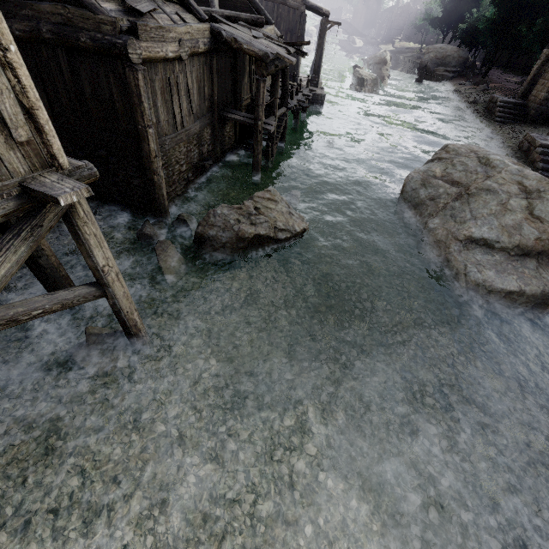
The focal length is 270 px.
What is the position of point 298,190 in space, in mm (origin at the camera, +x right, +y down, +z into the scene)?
(1139, -4081, 13258)

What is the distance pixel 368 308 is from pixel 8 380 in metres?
9.46

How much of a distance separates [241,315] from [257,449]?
3531 millimetres

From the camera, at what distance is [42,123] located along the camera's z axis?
140 inches

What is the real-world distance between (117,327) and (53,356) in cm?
143

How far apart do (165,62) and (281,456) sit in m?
11.4

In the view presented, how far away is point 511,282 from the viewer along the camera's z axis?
345 inches

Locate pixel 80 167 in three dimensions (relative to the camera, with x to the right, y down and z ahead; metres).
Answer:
(-2.96, -1.62, 4.18)

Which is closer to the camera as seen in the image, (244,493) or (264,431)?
(244,493)

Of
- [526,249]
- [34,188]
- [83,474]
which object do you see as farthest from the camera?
[526,249]

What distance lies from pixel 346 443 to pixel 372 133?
23.8 meters

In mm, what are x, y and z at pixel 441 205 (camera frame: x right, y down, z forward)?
(6976, -2887, 11477)

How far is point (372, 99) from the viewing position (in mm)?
32531

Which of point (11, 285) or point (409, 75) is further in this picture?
point (409, 75)

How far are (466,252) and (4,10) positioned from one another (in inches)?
613

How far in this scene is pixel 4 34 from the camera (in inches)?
118

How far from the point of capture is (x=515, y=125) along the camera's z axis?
24.3 metres

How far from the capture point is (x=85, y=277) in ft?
26.7

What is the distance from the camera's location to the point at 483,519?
5.34 m

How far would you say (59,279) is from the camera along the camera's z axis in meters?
6.65

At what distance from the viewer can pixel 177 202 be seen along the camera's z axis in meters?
11.3

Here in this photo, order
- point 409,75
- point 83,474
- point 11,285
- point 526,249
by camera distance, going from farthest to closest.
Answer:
point 409,75
point 526,249
point 11,285
point 83,474

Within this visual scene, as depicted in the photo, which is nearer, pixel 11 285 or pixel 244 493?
pixel 244 493
